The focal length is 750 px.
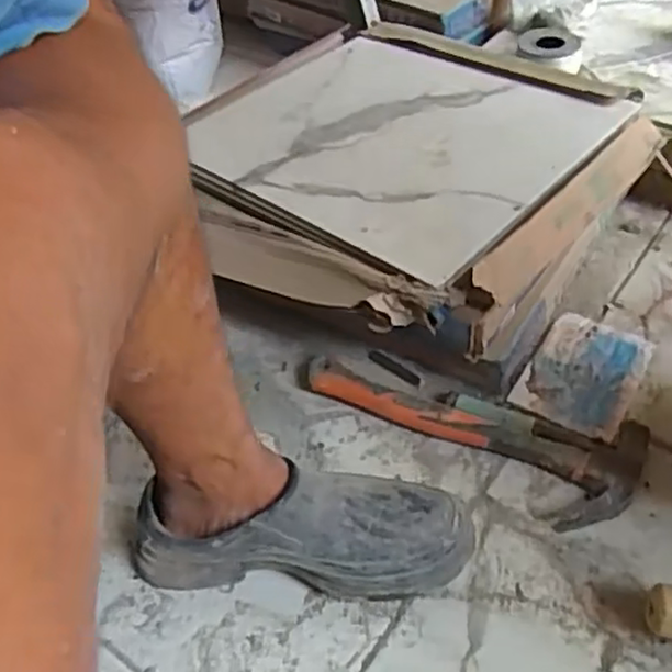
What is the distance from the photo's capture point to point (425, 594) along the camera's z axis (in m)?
0.613

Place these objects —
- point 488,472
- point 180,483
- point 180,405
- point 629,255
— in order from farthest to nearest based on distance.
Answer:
point 629,255 → point 488,472 → point 180,483 → point 180,405

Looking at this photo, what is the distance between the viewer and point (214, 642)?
61.5 cm

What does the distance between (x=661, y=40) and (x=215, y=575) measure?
0.923m

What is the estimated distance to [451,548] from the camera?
57.8 centimetres

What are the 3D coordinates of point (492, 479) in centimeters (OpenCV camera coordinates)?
(14.6, 13.0, 68.7)

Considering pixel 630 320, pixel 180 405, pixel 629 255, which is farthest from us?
pixel 629 255

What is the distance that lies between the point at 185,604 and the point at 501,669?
25.5 centimetres

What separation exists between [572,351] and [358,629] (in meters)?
0.356

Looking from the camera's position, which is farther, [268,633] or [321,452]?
[321,452]

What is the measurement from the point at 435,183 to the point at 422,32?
14.55 inches

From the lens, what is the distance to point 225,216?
790 millimetres

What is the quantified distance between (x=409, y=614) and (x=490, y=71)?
2.135 feet

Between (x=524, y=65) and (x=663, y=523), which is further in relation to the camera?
(x=524, y=65)

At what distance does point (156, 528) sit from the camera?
599 mm

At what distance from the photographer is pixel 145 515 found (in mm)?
600

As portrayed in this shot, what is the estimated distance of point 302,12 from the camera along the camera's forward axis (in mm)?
1247

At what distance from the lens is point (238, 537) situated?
587 mm

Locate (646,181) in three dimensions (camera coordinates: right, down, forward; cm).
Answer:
(40.8, -20.3, 92.8)

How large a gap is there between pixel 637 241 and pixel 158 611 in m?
0.671

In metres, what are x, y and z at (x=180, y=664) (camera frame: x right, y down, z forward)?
(-0.113, 0.245, 0.607)

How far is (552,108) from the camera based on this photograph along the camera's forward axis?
84.7 cm

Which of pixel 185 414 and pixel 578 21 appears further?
pixel 578 21
